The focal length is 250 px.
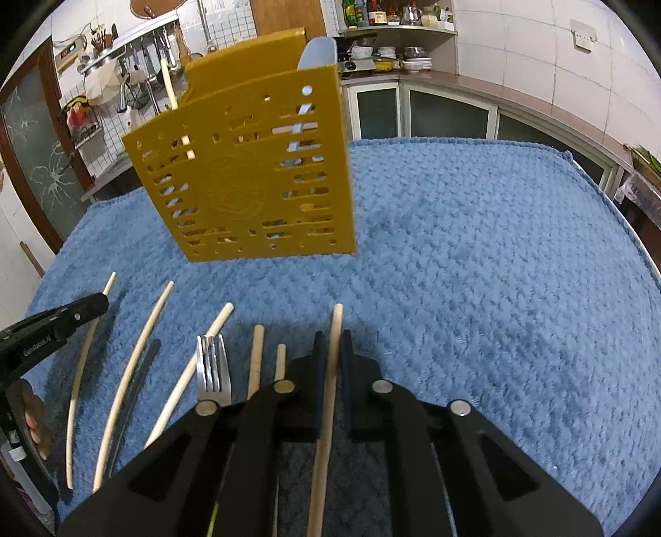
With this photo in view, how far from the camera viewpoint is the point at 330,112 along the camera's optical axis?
0.372 feet

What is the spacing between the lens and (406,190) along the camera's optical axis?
23.4 cm

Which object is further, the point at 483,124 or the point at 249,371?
the point at 483,124

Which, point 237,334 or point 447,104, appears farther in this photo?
point 447,104

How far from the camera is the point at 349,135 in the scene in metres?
1.09

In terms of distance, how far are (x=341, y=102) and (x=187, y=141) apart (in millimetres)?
95

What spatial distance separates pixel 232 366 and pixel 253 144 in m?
0.13

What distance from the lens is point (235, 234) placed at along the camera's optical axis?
18.1cm

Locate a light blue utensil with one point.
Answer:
[316,51]

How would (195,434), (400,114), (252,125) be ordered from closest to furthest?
(195,434) → (252,125) → (400,114)

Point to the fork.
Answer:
(212, 371)

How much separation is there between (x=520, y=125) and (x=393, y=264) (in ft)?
3.05

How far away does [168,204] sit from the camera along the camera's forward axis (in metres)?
0.16

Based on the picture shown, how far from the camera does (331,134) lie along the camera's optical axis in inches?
4.87

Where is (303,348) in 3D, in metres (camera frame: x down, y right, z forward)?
(0.045, -0.016, 0.142)

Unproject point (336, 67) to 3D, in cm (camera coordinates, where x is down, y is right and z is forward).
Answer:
(-10.1, 0.3, 9.6)

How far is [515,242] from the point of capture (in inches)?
6.81

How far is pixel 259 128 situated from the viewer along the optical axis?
0.12 metres

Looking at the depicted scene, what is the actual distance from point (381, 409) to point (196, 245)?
0.19 m
